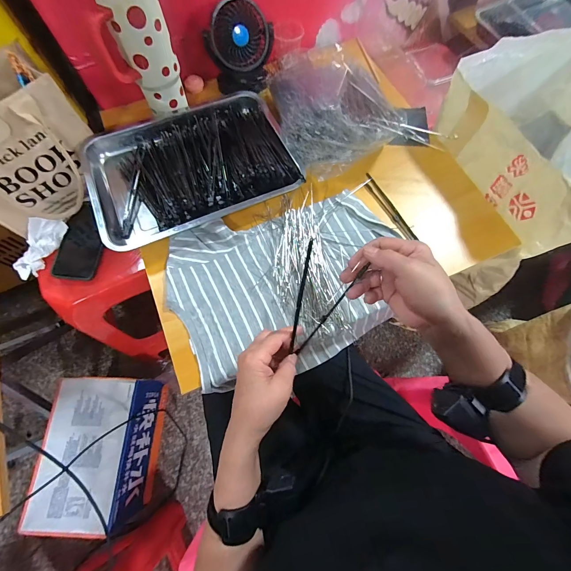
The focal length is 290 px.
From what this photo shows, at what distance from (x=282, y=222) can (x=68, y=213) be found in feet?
1.473

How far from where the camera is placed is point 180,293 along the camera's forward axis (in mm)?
454

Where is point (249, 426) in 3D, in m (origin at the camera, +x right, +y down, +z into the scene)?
(-0.039, 0.151, 0.309)

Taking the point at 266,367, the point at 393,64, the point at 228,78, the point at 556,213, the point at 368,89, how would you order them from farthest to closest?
the point at 393,64 > the point at 228,78 > the point at 368,89 > the point at 556,213 > the point at 266,367

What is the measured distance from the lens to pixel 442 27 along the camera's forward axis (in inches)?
31.06

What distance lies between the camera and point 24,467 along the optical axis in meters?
0.860

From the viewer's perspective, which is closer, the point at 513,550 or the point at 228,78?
the point at 513,550

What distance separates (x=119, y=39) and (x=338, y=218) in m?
0.433

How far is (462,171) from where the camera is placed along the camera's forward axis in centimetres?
53.6

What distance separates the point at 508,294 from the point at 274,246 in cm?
122.5

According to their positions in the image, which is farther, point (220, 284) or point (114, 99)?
point (114, 99)

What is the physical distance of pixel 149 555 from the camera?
2.122 ft

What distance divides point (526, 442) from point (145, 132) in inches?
29.19

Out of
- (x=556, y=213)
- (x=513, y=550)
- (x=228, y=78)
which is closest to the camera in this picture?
(x=513, y=550)

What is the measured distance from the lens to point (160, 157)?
52.8cm

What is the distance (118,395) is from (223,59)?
0.788 m

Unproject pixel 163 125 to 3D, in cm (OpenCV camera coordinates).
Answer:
(-23.2, -30.5, 55.1)

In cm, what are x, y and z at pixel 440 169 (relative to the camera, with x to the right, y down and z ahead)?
(30.0, -22.4, 55.8)

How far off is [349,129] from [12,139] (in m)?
0.519

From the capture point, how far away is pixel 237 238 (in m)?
0.479

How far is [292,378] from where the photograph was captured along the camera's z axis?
0.340 metres

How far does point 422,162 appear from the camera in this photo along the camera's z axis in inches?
22.59

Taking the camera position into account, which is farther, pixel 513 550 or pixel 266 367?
pixel 266 367
